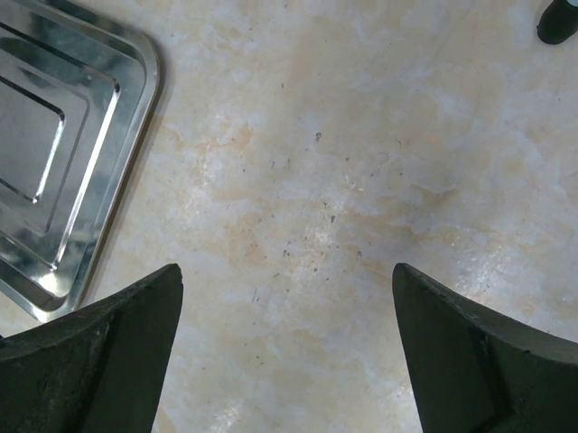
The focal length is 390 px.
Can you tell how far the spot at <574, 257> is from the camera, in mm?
about 217 mm
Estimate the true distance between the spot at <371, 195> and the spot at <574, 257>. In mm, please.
about 122 mm
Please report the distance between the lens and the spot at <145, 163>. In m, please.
about 0.312 m
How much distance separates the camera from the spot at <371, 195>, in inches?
about 10.0 in
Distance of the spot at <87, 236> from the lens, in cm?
about 33.5 cm
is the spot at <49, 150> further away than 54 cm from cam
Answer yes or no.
no
